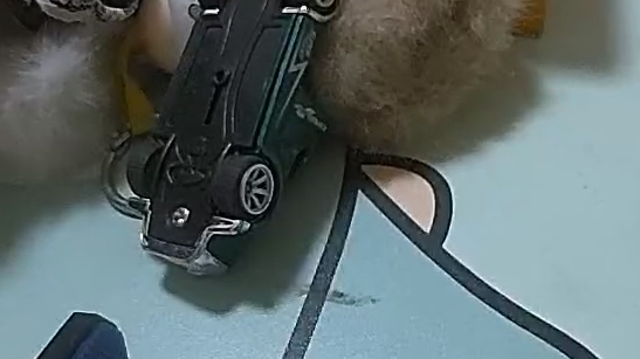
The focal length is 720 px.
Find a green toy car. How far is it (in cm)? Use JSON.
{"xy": [242, 82], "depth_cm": 13.2}
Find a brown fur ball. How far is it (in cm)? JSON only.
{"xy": [429, 23], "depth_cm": 14.0}
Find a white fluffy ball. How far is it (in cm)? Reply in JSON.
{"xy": [20, 105], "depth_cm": 13.3}
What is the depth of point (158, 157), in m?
0.131
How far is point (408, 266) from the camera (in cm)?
13.3
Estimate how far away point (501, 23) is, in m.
0.148
